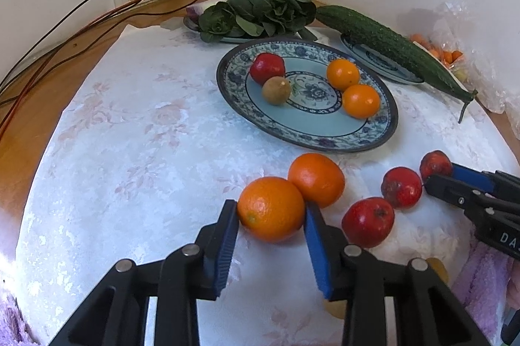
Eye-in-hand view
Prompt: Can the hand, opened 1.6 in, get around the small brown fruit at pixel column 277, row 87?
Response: yes

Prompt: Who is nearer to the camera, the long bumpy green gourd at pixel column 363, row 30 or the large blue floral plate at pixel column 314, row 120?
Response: the large blue floral plate

